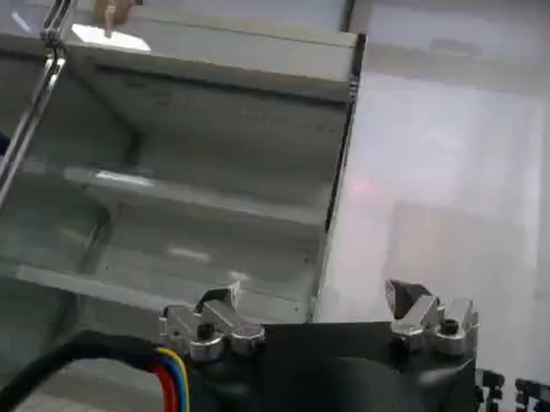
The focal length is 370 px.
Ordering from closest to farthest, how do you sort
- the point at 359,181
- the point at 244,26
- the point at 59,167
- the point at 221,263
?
the point at 244,26, the point at 59,167, the point at 221,263, the point at 359,181

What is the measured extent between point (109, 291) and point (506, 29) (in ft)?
7.389

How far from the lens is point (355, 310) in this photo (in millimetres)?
1575

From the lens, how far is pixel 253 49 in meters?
1.128

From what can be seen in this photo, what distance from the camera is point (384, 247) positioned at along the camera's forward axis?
1647 millimetres

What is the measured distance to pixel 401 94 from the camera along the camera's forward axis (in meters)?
1.869

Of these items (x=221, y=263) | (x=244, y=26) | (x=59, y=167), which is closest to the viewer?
(x=244, y=26)

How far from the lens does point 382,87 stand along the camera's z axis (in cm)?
189.4

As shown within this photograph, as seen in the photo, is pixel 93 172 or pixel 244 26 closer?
pixel 244 26

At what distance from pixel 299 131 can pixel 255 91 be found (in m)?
0.250

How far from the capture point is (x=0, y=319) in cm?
120.8

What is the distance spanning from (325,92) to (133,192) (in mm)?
716

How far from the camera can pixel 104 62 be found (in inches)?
50.16

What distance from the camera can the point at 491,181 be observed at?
66.50 inches

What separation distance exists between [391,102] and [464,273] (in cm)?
91.2

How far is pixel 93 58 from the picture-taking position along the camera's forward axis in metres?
1.273

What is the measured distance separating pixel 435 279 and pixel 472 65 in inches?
45.19

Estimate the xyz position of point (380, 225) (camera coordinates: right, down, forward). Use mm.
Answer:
(489, 90, 1679)

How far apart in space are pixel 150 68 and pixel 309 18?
3.914 ft

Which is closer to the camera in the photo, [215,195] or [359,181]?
[215,195]

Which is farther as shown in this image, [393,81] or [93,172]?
[393,81]

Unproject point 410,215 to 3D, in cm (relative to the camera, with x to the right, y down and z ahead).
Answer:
(63.4, 4.4, 168.2)

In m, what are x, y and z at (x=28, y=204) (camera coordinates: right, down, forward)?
(-0.773, -0.005, 1.233)
